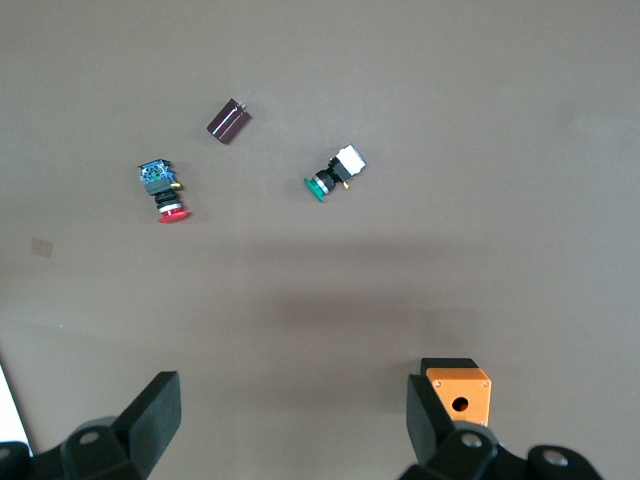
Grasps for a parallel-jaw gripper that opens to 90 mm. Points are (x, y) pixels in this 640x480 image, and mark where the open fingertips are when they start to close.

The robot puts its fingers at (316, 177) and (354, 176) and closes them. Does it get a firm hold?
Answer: No

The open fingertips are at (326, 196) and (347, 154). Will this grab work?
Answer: No

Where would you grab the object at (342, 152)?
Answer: [[323, 156], [350, 194]]

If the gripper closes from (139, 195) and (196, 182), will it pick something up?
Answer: Yes

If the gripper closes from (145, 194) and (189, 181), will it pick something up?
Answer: Yes

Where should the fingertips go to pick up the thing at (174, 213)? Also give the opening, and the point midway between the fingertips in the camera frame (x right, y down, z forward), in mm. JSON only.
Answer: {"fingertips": [[148, 198], [189, 183]], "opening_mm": 59, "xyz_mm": [-206, -68, 517]}

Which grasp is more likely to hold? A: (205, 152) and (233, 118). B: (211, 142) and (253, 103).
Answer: B

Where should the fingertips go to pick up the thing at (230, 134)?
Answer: [[216, 107], [245, 135]]

